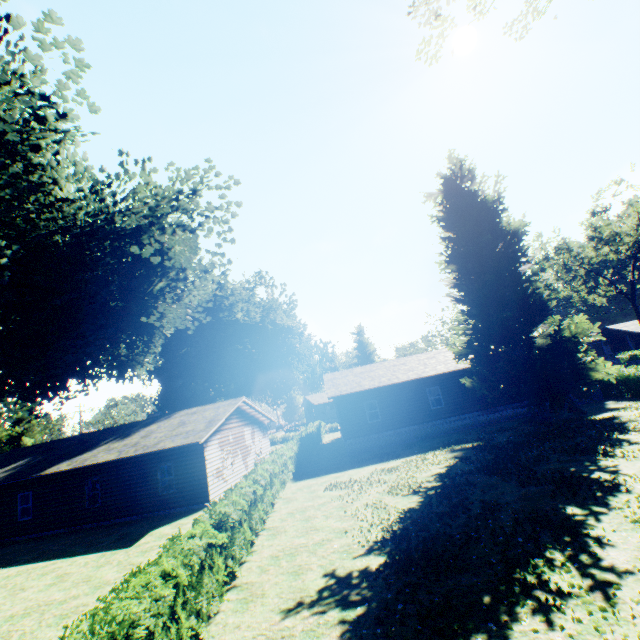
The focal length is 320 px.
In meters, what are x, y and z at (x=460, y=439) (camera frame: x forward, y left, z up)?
(21.05, -9.24, -7.86)

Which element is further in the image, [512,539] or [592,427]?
[592,427]

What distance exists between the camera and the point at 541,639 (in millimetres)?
4898

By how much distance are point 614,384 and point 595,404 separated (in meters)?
2.82

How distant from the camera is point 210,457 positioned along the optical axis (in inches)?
742

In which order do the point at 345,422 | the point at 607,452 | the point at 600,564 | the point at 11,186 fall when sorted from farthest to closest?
the point at 345,422, the point at 11,186, the point at 607,452, the point at 600,564

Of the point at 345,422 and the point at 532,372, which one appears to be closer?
the point at 532,372

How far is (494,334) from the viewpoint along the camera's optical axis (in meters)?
21.1

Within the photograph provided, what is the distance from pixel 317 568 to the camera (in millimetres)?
8484

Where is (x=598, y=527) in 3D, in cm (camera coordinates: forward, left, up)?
(756, -658, -490)

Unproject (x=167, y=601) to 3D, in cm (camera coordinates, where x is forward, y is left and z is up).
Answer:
(549, 262, -483)

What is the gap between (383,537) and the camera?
939cm

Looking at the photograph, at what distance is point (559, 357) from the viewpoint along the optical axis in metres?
19.9

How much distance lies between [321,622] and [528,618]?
12.3 ft

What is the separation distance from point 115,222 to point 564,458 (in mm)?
21365

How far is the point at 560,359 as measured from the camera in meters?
19.7

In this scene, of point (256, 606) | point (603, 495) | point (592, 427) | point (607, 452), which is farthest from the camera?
point (592, 427)

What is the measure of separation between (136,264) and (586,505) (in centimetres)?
2098

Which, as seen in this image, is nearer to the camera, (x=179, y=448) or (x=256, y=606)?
(x=256, y=606)

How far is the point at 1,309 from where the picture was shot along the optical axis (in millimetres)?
16203

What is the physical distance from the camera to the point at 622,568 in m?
6.04

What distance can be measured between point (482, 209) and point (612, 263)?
83.3 meters

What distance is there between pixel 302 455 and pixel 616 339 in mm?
65939
